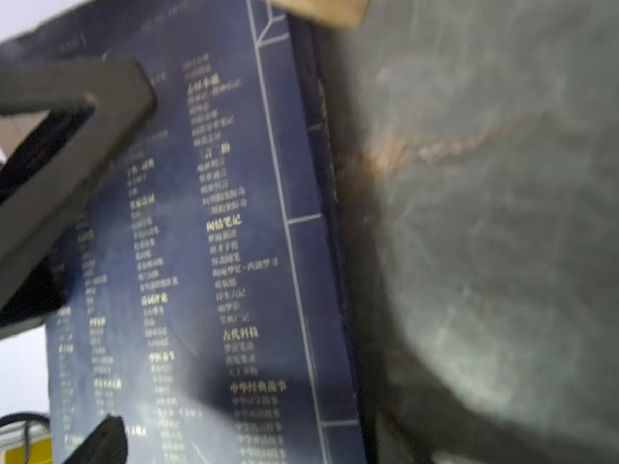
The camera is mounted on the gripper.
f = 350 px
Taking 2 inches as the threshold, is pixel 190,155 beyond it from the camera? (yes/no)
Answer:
yes
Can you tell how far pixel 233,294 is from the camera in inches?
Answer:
3.9 inches
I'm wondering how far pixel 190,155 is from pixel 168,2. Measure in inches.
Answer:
1.8 inches
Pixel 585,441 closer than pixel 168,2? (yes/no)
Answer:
yes
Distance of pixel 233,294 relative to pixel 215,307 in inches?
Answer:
0.3 inches
